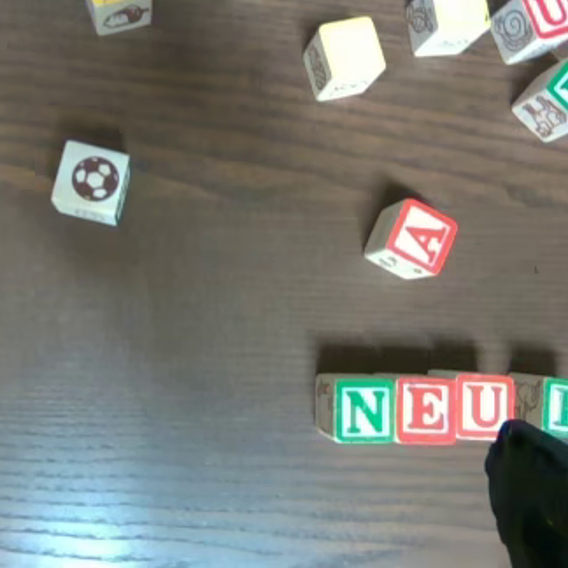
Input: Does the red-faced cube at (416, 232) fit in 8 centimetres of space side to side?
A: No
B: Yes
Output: B
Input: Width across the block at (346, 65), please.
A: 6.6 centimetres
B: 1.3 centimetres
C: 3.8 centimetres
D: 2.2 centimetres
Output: C
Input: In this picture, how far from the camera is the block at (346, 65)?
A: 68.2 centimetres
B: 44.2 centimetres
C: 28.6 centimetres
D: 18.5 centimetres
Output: C
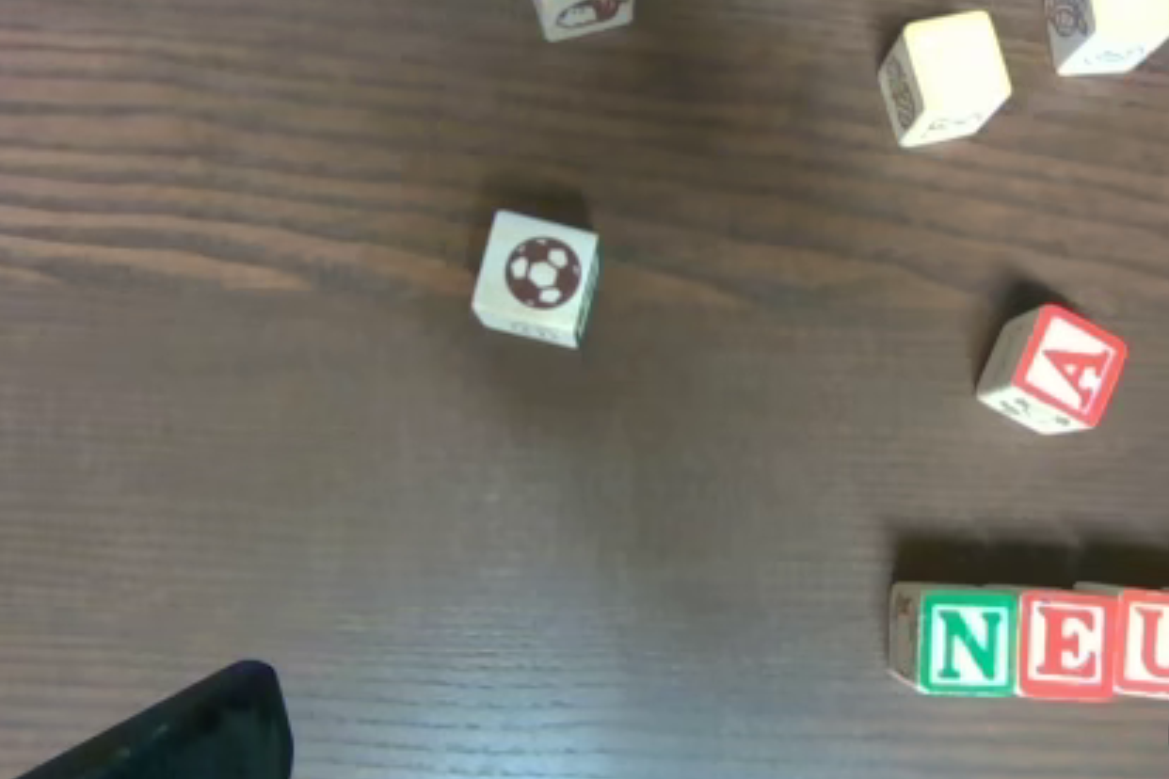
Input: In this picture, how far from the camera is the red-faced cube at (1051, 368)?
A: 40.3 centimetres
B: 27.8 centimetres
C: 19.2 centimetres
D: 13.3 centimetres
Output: B
